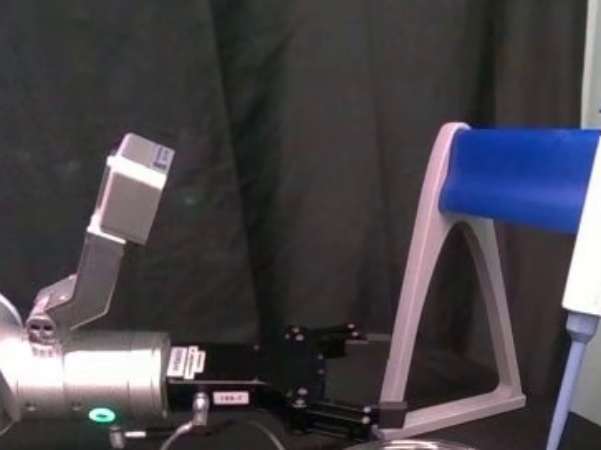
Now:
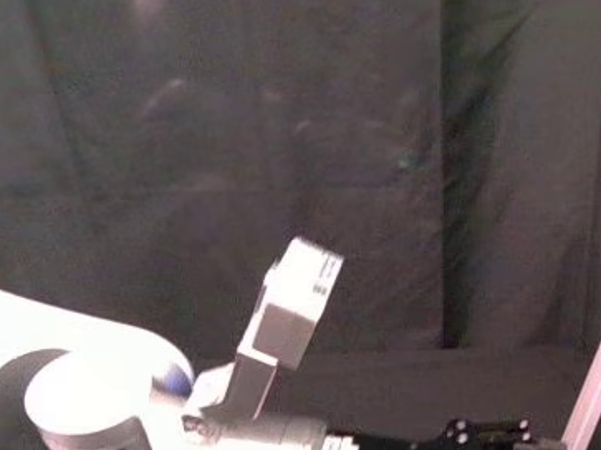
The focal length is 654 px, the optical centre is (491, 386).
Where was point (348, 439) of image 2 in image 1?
[193, 347]
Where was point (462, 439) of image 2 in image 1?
[299, 338]
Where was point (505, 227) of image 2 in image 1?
[305, 221]
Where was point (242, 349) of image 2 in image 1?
[92, 230]
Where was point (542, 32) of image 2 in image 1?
[310, 43]
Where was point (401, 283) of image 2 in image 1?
[211, 282]
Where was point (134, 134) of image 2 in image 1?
out of view
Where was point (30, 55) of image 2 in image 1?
out of view
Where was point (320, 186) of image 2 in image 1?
hidden
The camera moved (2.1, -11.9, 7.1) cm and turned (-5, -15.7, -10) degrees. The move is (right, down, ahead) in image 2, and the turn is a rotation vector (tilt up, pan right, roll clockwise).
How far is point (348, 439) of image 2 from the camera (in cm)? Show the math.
Same point in image 1: (193, 347)
Lens distortion: small
Without the rotation = (193, 347) rotated by (5, 15.7, 10) degrees = (402, 262)
Shift in y = 262 - 439 = -177 px
Pixels from centre = 262 - 386 = -124 px
Depth = (focal length * move down - pixels from centre * move ahead) / shift = (654 * (-11.9) - (-124) * 7.1) / (-177) = (-7782.6 - (-880.4)) / (-177) = -6902.2 / (-177) = 39.0 cm
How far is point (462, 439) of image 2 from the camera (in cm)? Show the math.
Same point in image 1: (299, 338)
Lens distortion: small
Without the rotation = (299, 338) rotated by (5, 15.7, 10) degrees = (497, 267)
Shift in y = 267 - 439 = -172 px
Pixels from centre = 267 - 386 = -119 px
Depth = (focal length * move down - pixels from centre * move ahead) / shift = (654 * (-11.9) - (-119) * 7.1) / (-172) = (-7782.6 - (-844.9)) / (-172) = -6937.7 / (-172) = 40.3 cm
